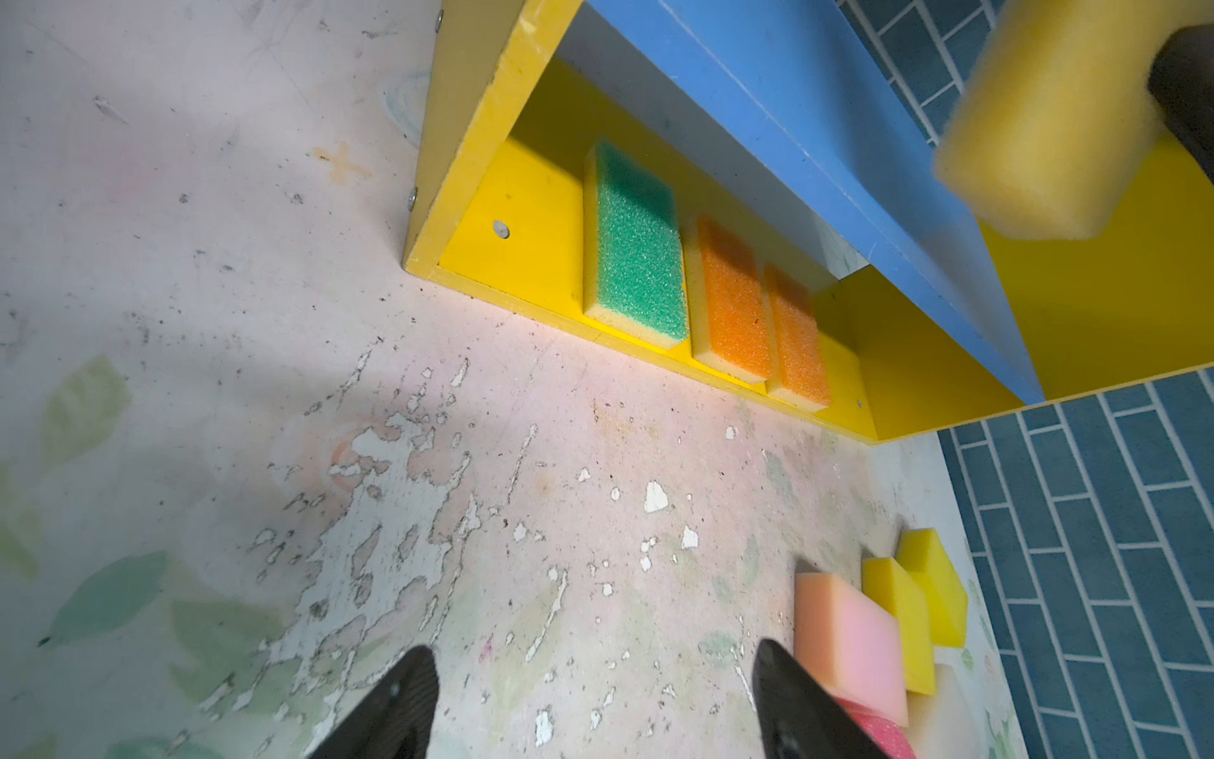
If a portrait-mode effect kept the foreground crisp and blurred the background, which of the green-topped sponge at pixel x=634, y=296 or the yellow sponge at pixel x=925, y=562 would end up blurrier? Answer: The yellow sponge
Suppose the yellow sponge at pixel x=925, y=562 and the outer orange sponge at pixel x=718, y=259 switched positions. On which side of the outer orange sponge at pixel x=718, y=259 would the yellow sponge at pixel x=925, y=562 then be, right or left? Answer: Left
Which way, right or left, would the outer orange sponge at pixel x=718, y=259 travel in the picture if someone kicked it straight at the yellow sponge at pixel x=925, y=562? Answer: Right
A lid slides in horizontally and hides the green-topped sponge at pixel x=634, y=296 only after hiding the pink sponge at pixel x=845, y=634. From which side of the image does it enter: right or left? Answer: Right
